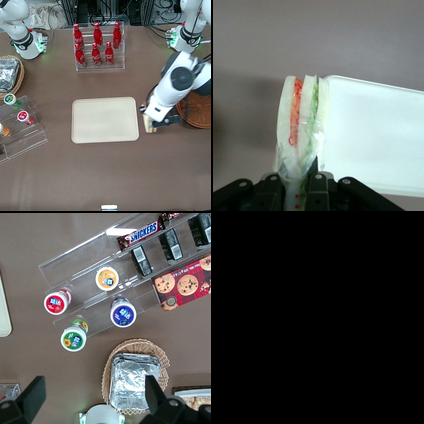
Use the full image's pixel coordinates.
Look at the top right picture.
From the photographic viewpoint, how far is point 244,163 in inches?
15.33

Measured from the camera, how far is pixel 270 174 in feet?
0.393

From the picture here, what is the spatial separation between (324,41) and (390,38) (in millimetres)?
139

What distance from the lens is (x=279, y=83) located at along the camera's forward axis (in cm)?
35.7

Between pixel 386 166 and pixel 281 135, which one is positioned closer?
pixel 281 135

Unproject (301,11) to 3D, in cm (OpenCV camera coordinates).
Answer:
(-3.3, -18.2, 33.1)

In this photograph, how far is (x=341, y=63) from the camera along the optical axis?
0.356 m

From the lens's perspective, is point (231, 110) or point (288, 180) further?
point (231, 110)

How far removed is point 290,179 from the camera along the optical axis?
0.381 feet

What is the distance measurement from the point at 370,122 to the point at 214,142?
34.8 centimetres

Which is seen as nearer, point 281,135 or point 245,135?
point 281,135

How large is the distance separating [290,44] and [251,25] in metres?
0.080

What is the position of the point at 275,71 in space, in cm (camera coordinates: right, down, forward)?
(-8.8, -7.1, 35.1)

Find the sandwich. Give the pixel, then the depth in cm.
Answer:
(302,127), 13.6 cm

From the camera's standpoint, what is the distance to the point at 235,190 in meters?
0.101

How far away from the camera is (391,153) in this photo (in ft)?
1.331

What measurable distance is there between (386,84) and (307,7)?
0.226 metres

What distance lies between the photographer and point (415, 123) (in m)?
0.394
